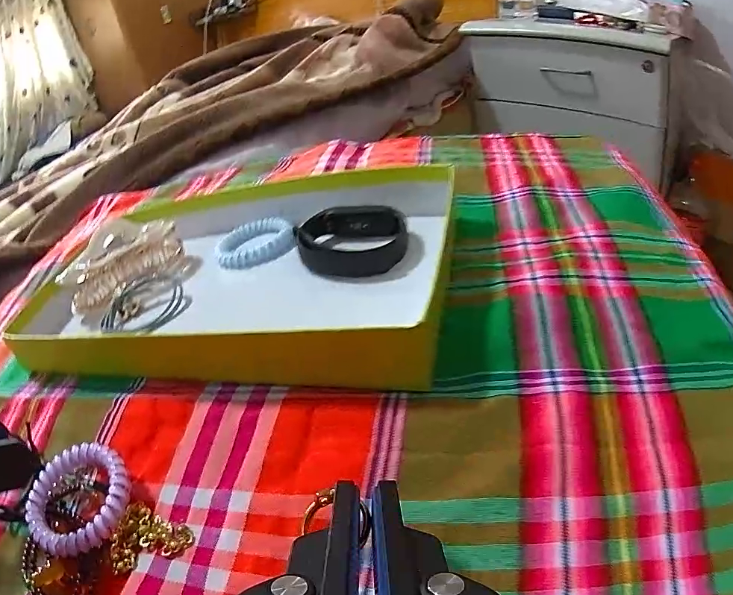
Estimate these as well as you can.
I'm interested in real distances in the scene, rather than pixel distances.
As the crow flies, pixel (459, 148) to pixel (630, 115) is 53 centimetres.
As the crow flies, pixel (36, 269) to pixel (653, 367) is 52 centimetres.
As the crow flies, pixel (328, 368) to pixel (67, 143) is 248 centimetres.
